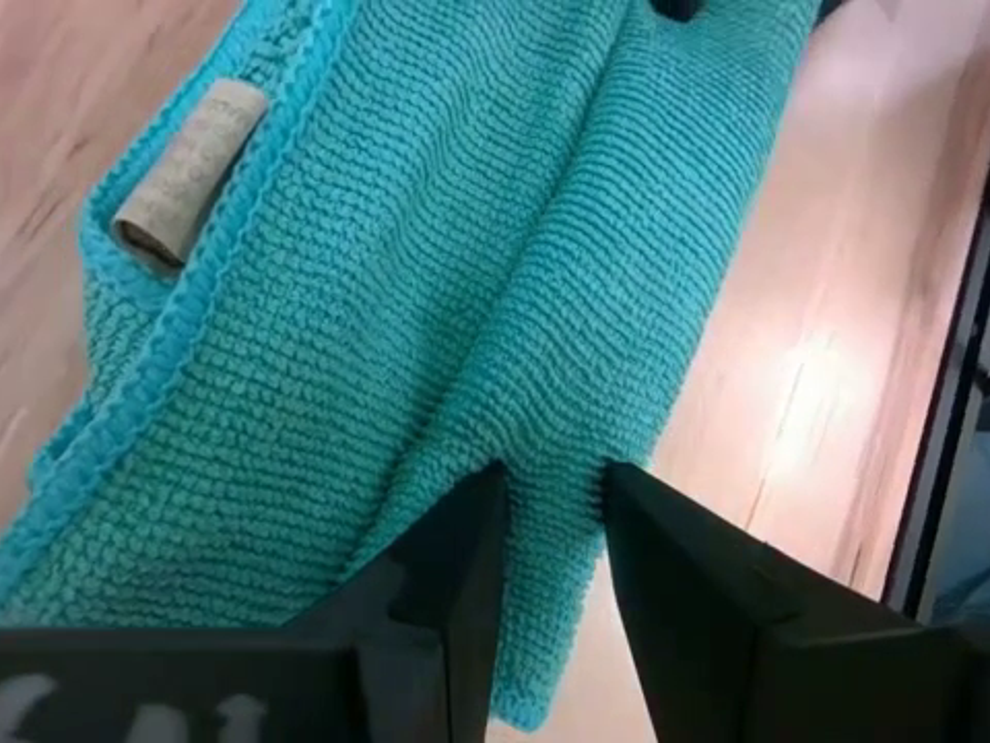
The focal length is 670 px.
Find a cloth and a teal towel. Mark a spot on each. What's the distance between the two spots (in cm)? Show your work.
Cloth: at (545, 547), depth ~ 10.7 cm
Teal towel: at (553, 446), depth ~ 10.8 cm
Difference across the image ~ 1.6 cm
Depth difference = 10.8 - 10.7 = 0.1 cm
Total distance = sqrt(difference across the image**2 + depth difference**2) = sqrt(1.6**2 + 0.1**2) = 1.6 cm
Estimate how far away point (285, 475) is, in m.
0.102
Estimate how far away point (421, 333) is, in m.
0.117
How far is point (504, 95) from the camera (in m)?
0.126
